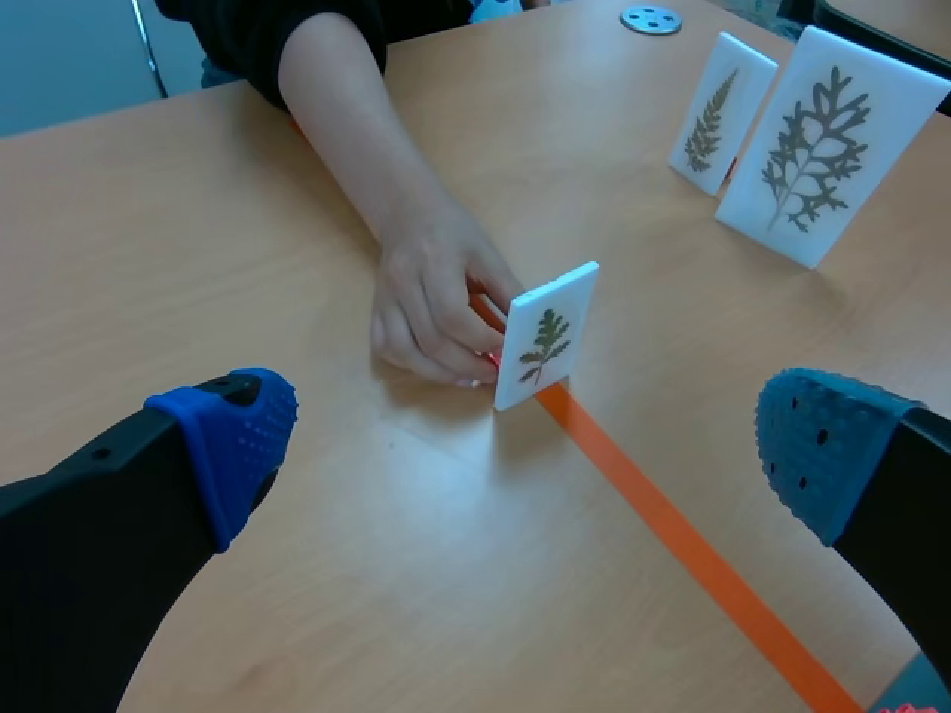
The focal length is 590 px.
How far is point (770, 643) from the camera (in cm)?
28.2
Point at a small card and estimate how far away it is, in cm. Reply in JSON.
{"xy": [546, 315], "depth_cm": 30.7}
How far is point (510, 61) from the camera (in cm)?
63.5
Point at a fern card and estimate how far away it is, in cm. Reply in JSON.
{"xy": [847, 110], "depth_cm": 37.9}
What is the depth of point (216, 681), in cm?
25.8
